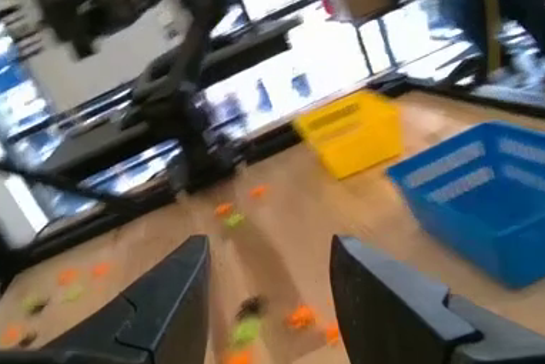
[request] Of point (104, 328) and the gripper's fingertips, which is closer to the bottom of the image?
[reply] point (104, 328)
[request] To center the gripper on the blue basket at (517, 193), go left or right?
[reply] right
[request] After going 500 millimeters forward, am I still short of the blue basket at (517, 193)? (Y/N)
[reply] N
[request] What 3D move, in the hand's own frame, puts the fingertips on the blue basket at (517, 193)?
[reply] right 235 millimeters, down 99 millimeters and forward 275 millimeters
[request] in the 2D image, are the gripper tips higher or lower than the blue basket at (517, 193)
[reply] lower
